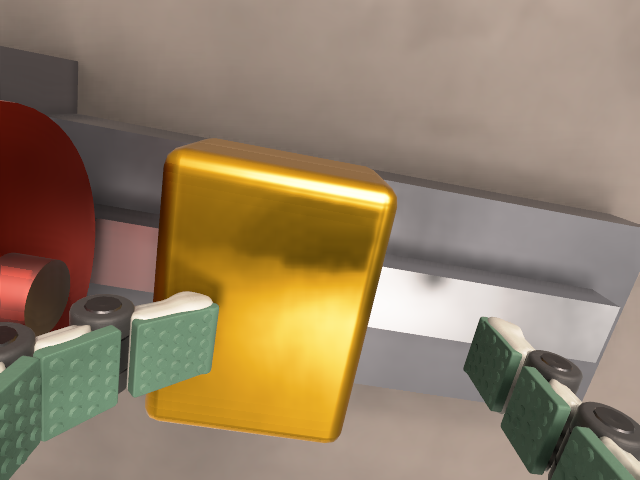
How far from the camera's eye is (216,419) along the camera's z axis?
0.14 m

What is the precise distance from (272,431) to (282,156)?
0.09 meters

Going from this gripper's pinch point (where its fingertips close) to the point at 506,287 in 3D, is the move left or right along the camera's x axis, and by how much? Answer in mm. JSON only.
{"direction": "right", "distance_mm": 85}

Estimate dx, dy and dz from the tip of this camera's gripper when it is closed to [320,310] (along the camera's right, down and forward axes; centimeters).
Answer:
(0.1, -0.6, -1.6)

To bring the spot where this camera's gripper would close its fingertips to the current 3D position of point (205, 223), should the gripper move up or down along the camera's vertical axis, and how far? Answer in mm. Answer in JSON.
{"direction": "up", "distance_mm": 33}

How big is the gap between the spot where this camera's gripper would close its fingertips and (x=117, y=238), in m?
0.10

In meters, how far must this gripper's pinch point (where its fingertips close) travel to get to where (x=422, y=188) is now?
0.09

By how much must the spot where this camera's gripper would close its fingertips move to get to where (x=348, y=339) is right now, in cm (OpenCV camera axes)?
(1.0, 0.4, -1.3)

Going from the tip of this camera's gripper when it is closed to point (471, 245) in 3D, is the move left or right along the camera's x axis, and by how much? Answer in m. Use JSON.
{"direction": "right", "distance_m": 0.074}

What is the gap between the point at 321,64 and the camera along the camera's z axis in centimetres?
21.0

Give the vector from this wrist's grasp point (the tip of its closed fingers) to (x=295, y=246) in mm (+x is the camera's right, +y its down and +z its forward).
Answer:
(-7, -26, -23)

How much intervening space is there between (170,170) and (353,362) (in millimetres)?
82

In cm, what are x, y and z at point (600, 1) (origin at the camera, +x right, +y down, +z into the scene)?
(13.6, -11.6, 20.4)

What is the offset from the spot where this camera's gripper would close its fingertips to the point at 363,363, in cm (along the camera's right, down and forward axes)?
(2.4, 3.7, 7.5)

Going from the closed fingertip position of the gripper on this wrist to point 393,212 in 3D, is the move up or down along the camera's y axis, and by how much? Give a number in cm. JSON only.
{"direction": "up", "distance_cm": 3.6}

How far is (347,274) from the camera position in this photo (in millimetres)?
127

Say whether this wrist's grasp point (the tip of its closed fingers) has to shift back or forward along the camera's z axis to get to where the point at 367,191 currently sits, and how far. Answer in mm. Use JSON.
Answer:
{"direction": "back", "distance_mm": 26}

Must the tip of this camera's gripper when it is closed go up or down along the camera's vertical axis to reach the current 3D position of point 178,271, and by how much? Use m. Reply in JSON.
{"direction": "up", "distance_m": 0.019}

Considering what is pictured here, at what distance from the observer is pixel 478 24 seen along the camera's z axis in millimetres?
206

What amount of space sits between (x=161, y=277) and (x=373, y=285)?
0.07 meters
